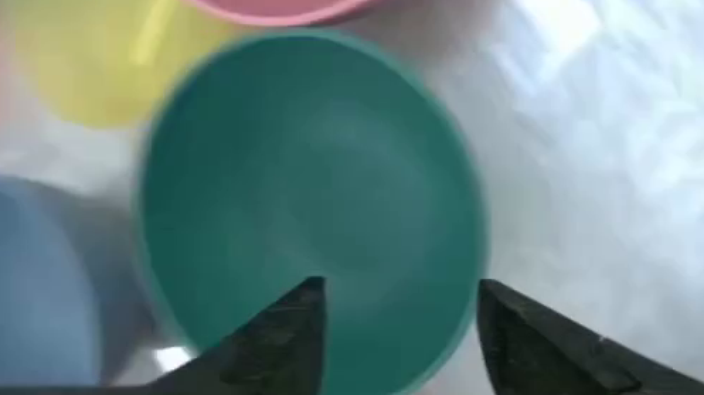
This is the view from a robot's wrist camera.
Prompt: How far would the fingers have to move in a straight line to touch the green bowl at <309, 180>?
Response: 15.2 cm, roughly.

